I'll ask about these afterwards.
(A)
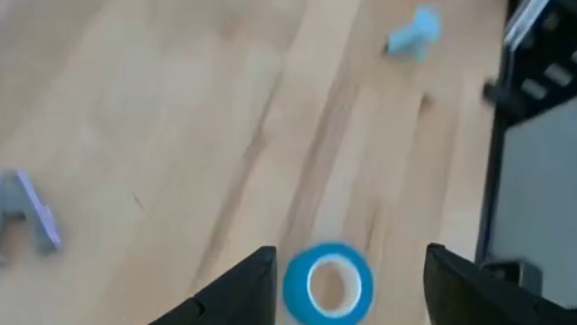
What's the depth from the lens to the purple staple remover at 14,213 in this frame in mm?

Around 238 mm

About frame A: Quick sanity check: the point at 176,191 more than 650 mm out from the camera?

No

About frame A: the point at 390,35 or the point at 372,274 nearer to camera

The point at 372,274

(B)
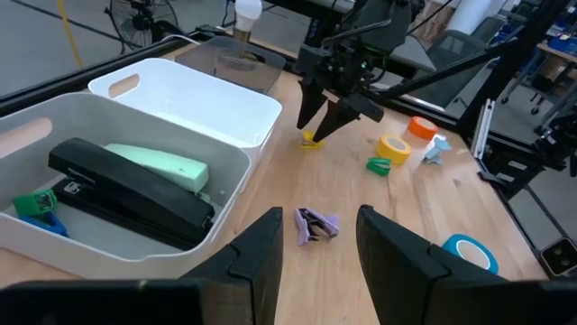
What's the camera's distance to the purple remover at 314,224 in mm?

Around 334 mm

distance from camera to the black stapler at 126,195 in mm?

Around 248 mm

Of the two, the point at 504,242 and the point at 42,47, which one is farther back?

The point at 42,47

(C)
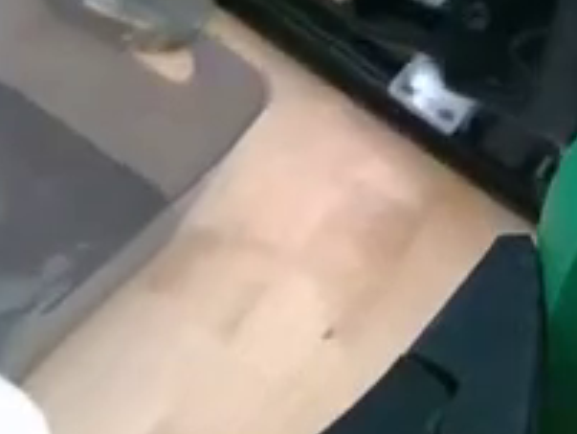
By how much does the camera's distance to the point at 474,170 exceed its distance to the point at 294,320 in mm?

Around 143 mm

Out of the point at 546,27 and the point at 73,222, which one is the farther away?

The point at 73,222

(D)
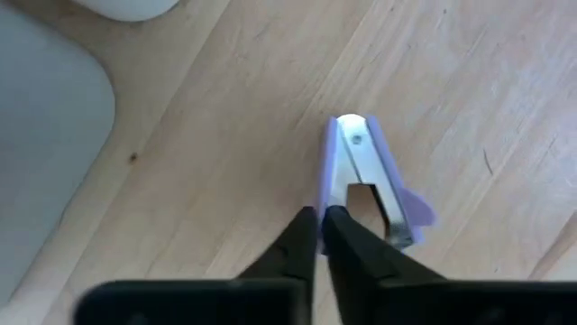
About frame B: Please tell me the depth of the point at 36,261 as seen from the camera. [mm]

Around 228 mm

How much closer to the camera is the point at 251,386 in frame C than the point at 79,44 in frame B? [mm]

1943 mm

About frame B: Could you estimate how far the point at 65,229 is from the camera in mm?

Around 238 mm

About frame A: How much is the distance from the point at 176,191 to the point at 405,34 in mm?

Around 254 mm

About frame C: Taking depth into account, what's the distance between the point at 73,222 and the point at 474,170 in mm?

Around 261 mm

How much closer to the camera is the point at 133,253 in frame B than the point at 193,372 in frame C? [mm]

140 mm

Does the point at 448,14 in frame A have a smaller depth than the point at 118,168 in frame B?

No

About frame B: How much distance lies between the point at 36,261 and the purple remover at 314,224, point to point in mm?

Around 252 mm

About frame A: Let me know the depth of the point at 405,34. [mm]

Around 383 mm

